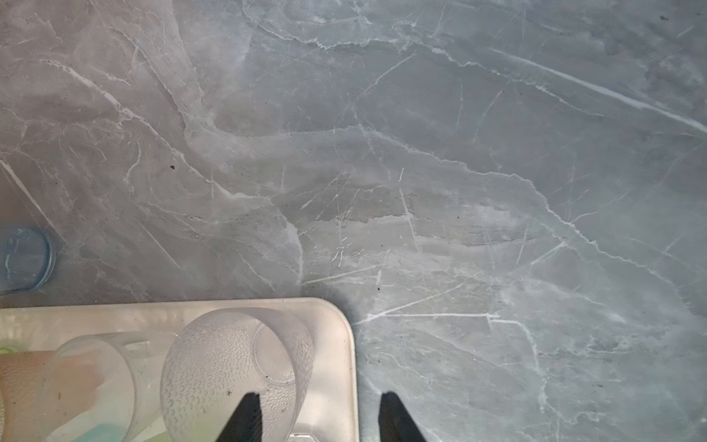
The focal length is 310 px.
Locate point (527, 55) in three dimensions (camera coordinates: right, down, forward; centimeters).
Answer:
(14.5, -13.1, 28.1)

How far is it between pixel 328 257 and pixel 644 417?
0.245 m

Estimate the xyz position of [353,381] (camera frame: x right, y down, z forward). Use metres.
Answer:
(-0.001, 0.114, 0.230)

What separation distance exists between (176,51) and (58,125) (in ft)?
0.487

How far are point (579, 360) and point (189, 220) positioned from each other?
0.334 meters

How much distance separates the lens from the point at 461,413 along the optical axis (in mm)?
236

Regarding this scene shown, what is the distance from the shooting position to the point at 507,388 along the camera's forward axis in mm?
237

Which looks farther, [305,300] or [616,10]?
[616,10]

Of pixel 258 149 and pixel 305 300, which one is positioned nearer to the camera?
pixel 305 300

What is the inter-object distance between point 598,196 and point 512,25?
153mm

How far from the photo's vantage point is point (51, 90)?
311 mm

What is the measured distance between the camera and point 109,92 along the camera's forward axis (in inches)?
12.03

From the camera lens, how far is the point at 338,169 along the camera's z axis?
10.82 inches

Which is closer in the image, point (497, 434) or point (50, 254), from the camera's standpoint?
point (497, 434)

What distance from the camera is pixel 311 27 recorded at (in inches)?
11.86

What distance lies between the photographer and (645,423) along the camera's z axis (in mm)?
229

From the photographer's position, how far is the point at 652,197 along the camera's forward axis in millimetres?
255
